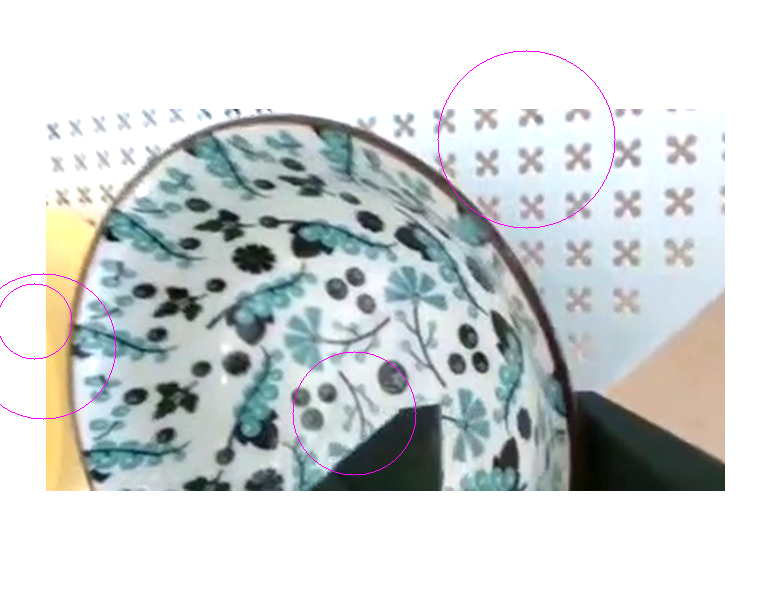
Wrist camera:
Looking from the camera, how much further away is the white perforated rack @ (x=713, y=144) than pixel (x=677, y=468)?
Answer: 0.046 metres.
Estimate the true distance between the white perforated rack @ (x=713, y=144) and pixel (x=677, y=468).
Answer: 0.078 metres.
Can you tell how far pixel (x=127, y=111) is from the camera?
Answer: 0.191 metres.
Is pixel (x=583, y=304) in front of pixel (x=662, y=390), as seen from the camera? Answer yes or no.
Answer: Yes.
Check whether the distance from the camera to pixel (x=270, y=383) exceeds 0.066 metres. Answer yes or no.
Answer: Yes.
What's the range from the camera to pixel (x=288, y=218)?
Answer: 0.130 metres.
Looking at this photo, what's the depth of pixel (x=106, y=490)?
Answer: 0.134 metres.
